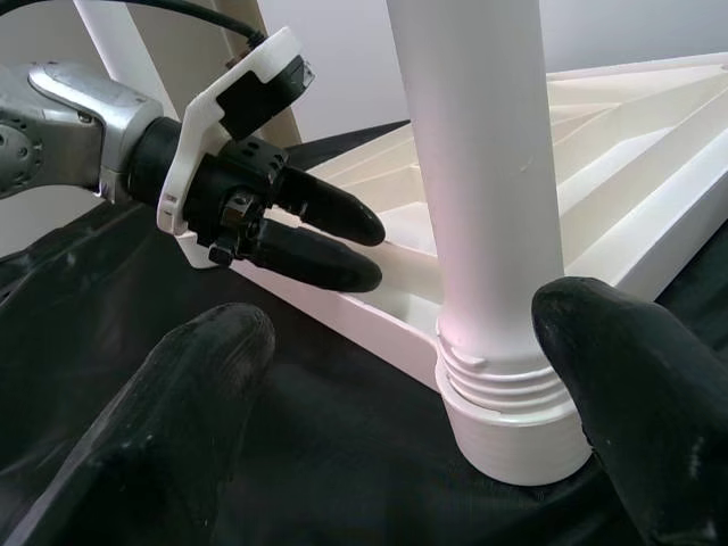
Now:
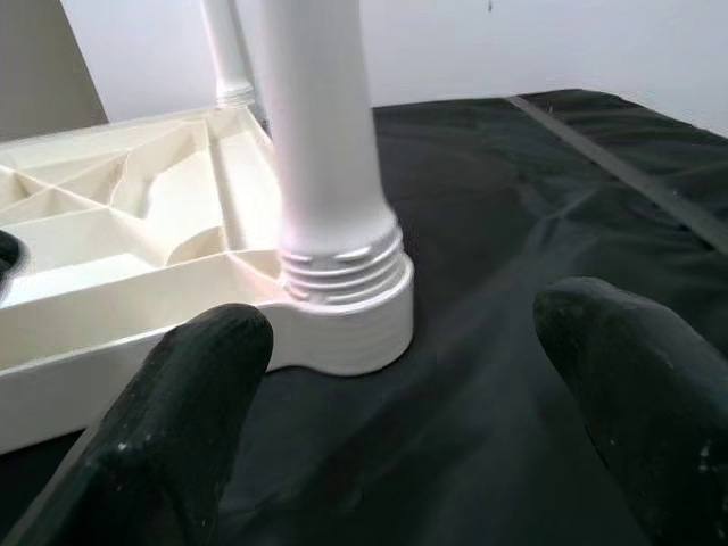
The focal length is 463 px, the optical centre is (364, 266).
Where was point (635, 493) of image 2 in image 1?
on the gripper
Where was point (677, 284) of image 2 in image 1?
out of view
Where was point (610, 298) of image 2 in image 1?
on the gripper
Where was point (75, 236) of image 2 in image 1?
hidden
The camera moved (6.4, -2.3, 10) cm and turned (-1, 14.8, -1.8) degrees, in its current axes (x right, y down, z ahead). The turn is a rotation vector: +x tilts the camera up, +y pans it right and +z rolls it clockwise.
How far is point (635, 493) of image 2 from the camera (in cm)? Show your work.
In image 1: it moves with the camera, so can't triangulate
Estimated depth ≈ 6.9 cm
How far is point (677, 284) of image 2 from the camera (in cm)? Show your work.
In image 1: out of view, so can't triangulate
Estimated depth ≈ 23.1 cm
